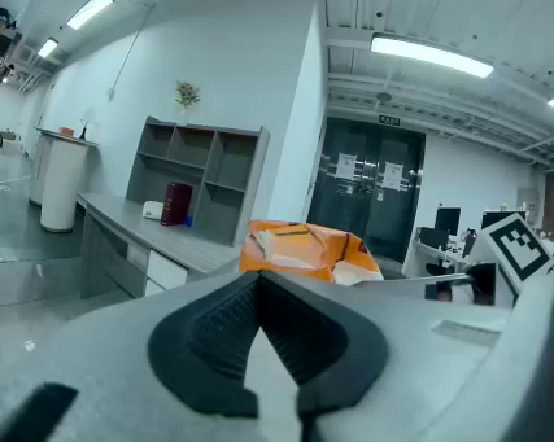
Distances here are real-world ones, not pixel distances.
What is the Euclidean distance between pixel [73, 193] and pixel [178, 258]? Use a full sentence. Pixel [73, 193] and pixel [178, 258] sit about 137.1 cm from each other.
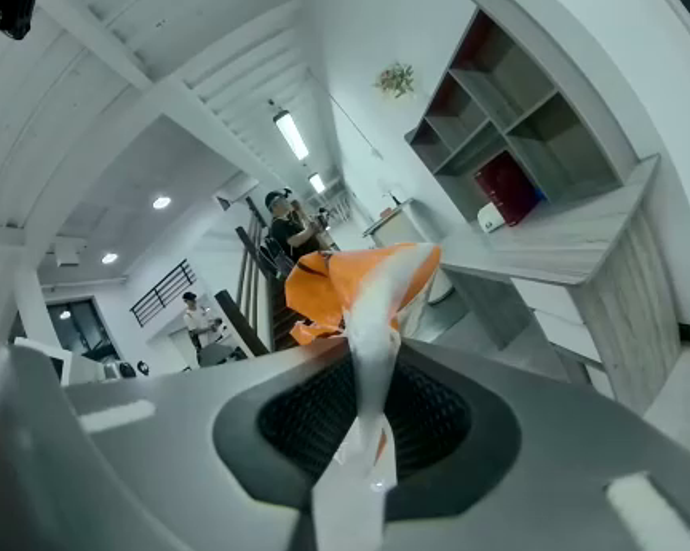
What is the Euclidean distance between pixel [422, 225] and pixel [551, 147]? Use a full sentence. Pixel [422, 225] and pixel [551, 147] sit about 187.9 cm from each other.
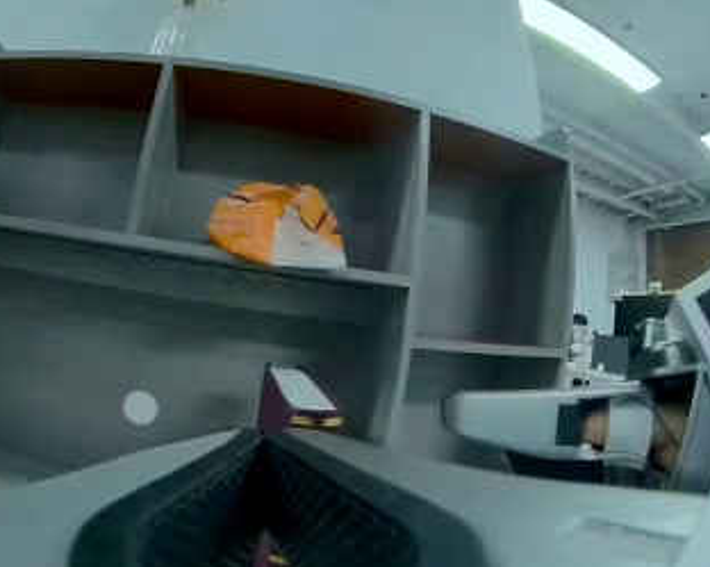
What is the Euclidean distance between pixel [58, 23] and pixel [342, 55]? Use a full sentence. Pixel [58, 23] and pixel [342, 55] sit about 51.0 cm from each other.
